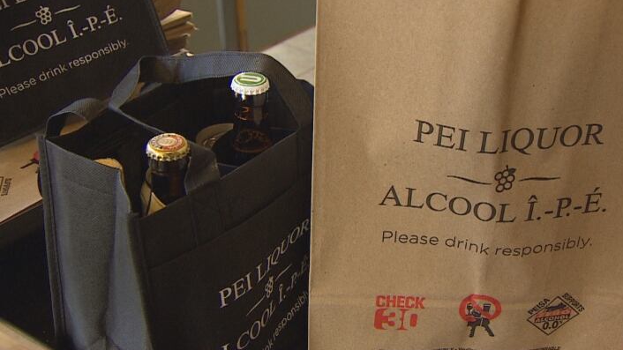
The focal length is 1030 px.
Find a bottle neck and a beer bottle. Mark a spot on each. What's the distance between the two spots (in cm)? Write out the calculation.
Bottle neck: at (168, 179), depth ≈ 78.1 cm
Beer bottle: at (246, 121), depth ≈ 84.9 cm
Gap in the image plane ≈ 7.2 cm
Depth gap = 84.9 − 78.1 = 6.8 cm
Distance = √(gap in the image plane² + depth gap²) = √(7.2² + 6.8²) = 9.9 cm
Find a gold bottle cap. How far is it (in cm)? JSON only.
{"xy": [167, 147], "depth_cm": 76.1}
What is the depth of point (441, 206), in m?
0.794
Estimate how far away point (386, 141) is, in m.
0.772
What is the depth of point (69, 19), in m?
1.042
